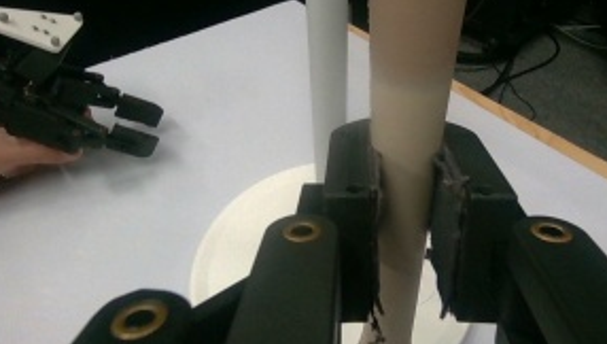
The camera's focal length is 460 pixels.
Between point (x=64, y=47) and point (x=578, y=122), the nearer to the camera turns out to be point (x=64, y=47).
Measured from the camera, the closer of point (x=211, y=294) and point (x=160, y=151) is point (x=211, y=294).
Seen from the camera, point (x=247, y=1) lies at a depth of 91.1 centimetres.
